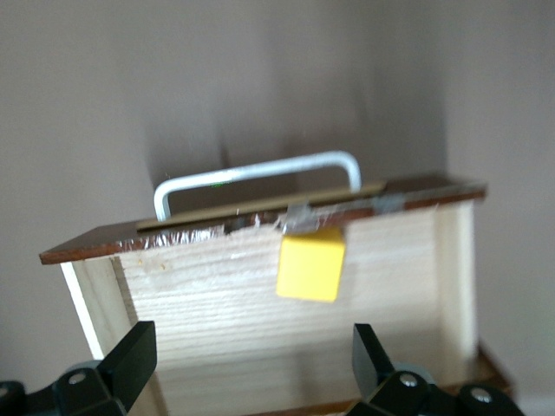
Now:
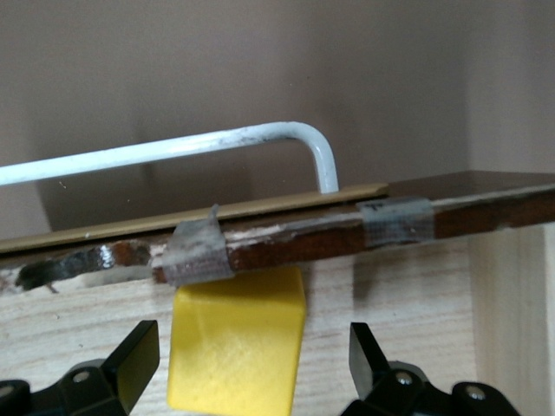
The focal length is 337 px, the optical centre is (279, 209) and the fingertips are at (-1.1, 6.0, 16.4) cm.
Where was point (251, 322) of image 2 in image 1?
[321, 254]
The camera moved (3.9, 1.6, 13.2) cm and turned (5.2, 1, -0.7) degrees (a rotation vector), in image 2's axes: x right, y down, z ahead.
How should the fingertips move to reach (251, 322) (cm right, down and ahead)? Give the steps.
In image 1: (321, 254)
Lens distortion: small
With the camera's turn undone = (321, 254) rotated by (-5.2, -1, 0.7) degrees = (315, 286)
Parallax in x = 315 - 251 = 64 px
Pixels from centre = 315 - 279 = 36 px
Depth = (focal length * move right - pixels from centre * move ahead) / parallax = (337 * 3.9 - 36 * 13.2) / 64 = (1314.3 - 475.2) / 64 = 839.1 / 64 = 13.1 cm
Right of the camera = (x - centre x) * depth / focal length = (251 - 279) * 13.1 / 337 = -1.1 cm
Down from the camera = (y - centre y) * depth / focal length = (322 - 209) * 13.1 / 337 = 4.4 cm
From the fingertips = (right, down, depth) - fingertips = (-1.1, 4.4, 13.1) - (-1.1, 6.0, 16.4) = (0.0, -1.6, -3.3) cm
Between the fingers? no
